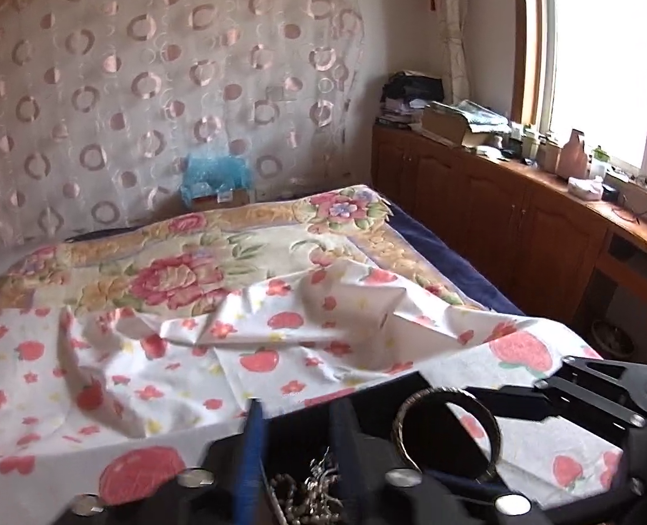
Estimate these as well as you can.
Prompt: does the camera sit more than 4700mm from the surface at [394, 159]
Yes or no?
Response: No

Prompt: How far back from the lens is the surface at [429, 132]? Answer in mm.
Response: Close to 1764mm.

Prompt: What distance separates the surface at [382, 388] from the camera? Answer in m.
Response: Estimated at 0.228m.

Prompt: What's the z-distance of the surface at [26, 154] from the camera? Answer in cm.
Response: Estimated at 133.7cm.

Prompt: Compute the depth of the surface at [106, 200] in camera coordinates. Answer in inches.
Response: About 65.7in from the camera.

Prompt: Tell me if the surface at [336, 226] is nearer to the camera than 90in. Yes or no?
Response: Yes

